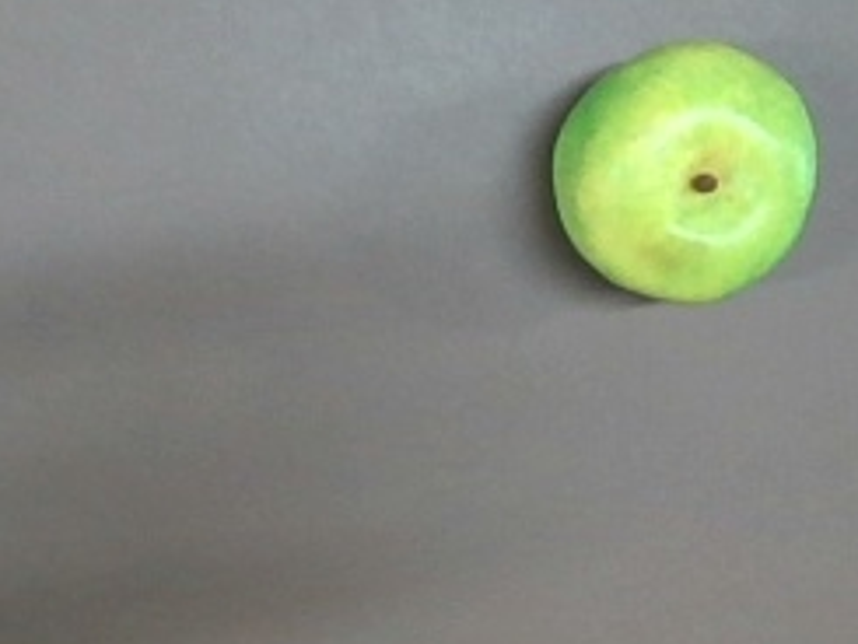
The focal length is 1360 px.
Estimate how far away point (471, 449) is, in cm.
49.4
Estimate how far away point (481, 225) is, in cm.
47.4
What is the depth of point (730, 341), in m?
0.491
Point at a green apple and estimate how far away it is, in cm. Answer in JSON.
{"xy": [684, 152], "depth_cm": 41.2}
